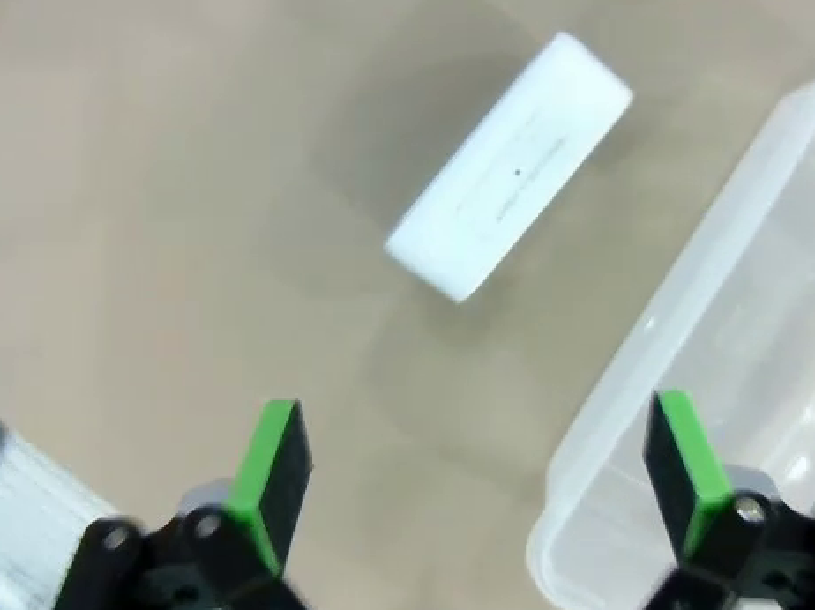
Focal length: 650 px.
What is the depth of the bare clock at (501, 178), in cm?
31.1
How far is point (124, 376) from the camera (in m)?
0.38
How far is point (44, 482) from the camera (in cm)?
53.4
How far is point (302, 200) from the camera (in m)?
0.37
